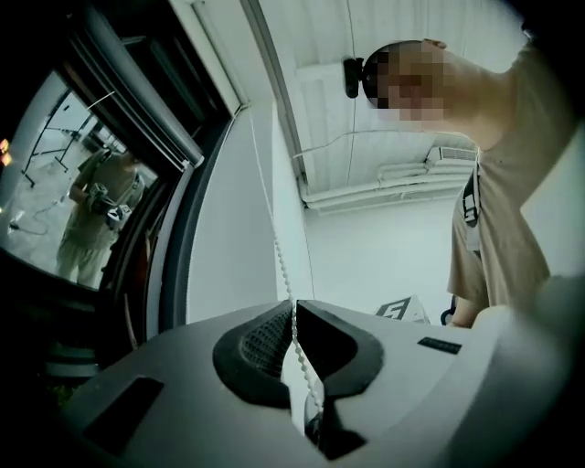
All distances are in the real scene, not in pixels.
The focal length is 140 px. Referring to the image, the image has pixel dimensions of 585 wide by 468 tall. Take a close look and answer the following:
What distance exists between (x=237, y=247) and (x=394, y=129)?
192.7cm

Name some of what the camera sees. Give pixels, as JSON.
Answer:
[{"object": "chain", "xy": [282, 262]}]

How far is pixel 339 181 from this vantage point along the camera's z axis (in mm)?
1888

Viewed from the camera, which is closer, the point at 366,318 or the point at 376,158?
the point at 366,318

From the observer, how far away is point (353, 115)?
41.05 inches

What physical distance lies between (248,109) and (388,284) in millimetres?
2196

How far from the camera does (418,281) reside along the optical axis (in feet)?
4.563

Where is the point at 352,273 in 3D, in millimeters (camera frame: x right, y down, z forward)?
(744, 500, 1616)

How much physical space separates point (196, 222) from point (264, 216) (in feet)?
0.714

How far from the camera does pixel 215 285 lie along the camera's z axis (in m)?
0.267

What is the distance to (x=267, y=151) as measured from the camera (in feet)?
1.331

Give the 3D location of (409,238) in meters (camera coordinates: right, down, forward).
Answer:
(1.661, 0.062, 1.623)

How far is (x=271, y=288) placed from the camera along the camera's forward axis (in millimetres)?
239

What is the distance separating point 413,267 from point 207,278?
2.185 meters

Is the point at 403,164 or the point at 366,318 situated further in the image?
the point at 403,164

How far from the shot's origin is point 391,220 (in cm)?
177.4

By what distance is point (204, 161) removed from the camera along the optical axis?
1.396ft

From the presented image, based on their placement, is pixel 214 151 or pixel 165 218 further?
pixel 214 151
